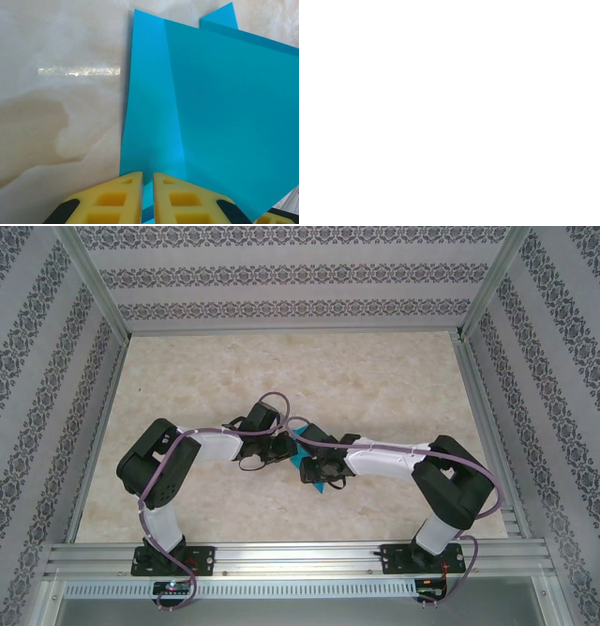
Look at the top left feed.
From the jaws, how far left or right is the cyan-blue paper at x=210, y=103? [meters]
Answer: 0.028 m right
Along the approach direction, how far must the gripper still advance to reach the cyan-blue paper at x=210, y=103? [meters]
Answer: 0.006 m
